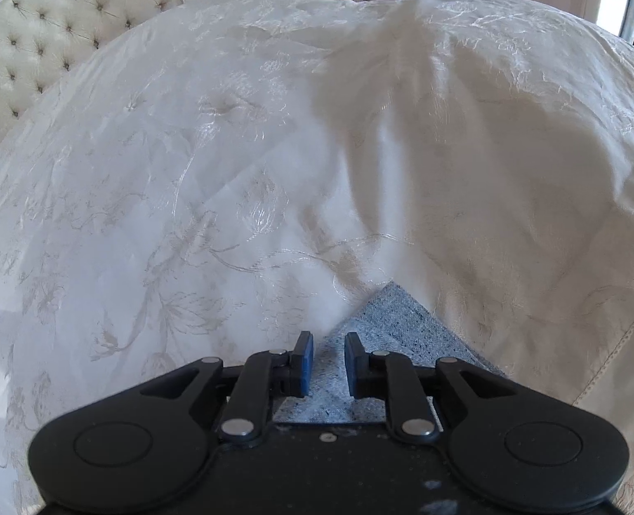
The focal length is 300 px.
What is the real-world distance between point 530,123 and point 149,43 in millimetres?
983

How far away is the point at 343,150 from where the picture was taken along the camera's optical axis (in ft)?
0.846

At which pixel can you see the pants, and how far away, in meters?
[396,319], 0.188 meters

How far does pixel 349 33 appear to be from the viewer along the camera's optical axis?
34.1 cm

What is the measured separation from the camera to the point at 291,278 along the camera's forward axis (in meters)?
0.216

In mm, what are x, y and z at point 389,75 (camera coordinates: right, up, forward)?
(68, 177, 254)

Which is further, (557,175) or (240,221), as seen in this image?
(240,221)

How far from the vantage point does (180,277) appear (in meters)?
0.233

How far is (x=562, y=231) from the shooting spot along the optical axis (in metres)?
0.158

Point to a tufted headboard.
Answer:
(41, 39)

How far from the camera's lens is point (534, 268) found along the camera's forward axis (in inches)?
6.65

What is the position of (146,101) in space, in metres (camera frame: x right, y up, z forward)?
(-0.322, 0.293, 0.455)

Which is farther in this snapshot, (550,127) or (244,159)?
(244,159)

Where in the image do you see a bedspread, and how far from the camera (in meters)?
(198, 179), 0.286 meters

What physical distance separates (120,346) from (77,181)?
340 mm

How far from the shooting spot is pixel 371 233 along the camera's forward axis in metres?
0.219

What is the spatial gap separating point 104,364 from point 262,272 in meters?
0.165

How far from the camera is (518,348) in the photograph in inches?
6.25

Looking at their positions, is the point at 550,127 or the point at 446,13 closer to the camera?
the point at 550,127

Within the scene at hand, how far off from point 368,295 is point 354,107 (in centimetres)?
18.6
